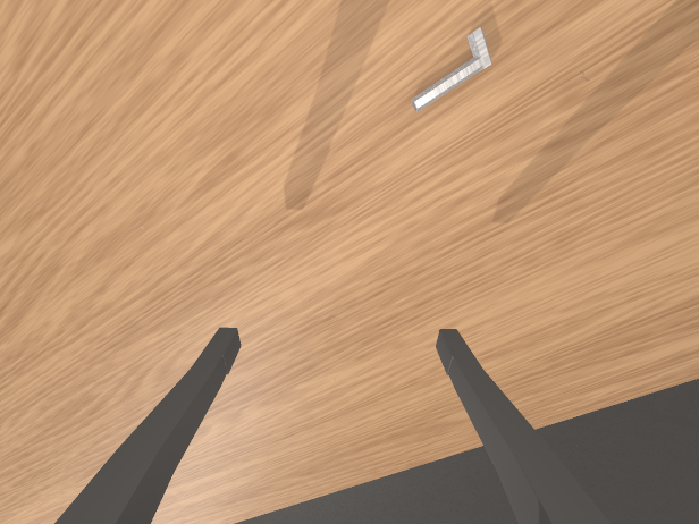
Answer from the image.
does the hex key @ x=457, y=74 exceed 230 mm in distance from the camera
Answer: No
closer one? the spot at x=653, y=263 / the spot at x=685, y=134
Answer: spot at x=685, y=134
Based on this photo, what's the distance between the hex key @ x=457, y=74 and the spot at x=691, y=451, in mm?
Answer: 2525
What depth would a depth sensor at the camera report for the spot at x=691, y=451, in mm?
Answer: 1471
